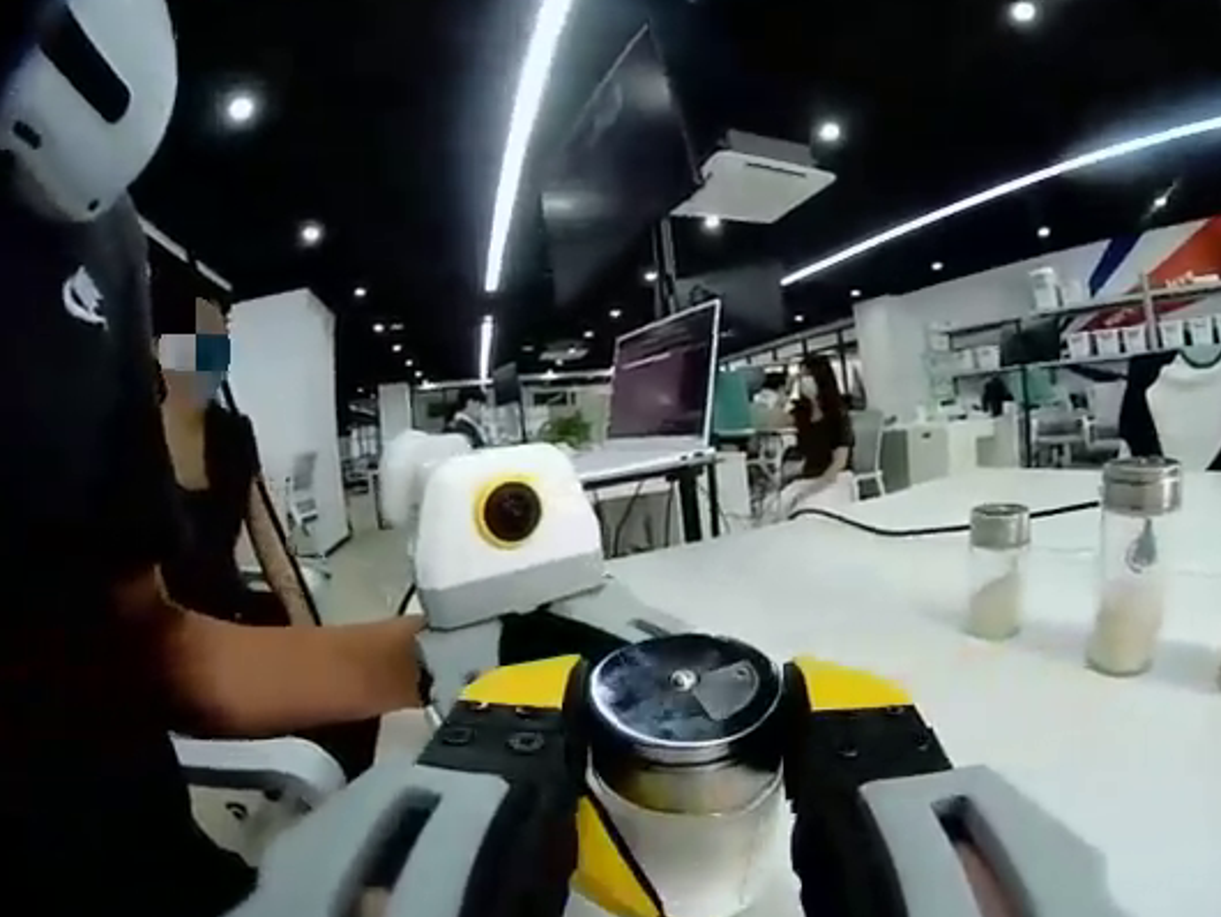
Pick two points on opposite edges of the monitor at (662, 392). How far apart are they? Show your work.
Actual span ≈ 21.8 cm
Edges: (659, 435), (668, 318)
Span in the image = √((668 − 659)² + (435 − 318)²) = 117 px
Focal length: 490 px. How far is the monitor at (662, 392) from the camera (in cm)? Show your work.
Depth = focal length × actual span ÷ span in the image = 490 × 21.8 ÷ 117 = 91.3 cm
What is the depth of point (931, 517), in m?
0.652
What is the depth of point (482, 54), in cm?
175.3
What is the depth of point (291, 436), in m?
3.449
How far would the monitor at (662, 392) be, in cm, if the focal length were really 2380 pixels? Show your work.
Depth = focal length × actual span ÷ span in the image = 2380 × 21.8 ÷ 117 = 443.5 cm
